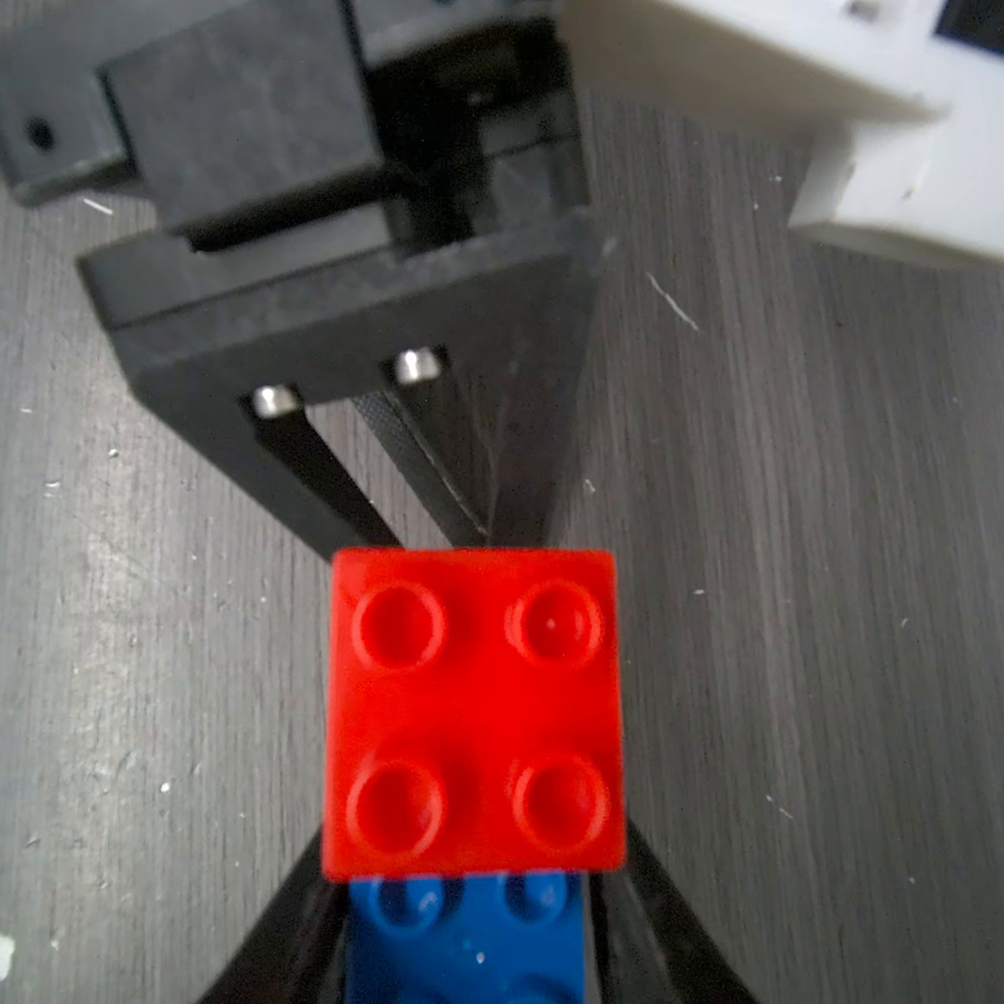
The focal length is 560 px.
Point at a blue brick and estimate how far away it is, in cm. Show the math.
Position in the image: (474, 939)
Edges: (349, 938), (584, 938)
Apparent span = 584 − 349 = 235 px
Real span ≈ 3.0 cm
Depth = focal length × real span / apparent span = 560 × 3.0 / 235 = 7.1 cm
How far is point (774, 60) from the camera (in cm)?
7.5
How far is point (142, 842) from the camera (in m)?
0.142
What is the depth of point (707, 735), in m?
0.157
